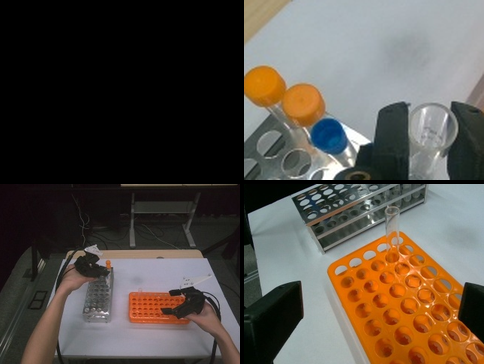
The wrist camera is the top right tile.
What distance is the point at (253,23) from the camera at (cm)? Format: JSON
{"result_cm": 40.3}
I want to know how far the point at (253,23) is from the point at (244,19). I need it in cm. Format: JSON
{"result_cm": 1.4}
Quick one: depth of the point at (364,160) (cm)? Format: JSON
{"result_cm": 8.6}
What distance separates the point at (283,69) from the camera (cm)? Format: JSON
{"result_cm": 33.6}
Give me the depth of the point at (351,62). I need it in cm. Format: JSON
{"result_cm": 32.9}
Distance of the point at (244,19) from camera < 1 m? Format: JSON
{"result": true}
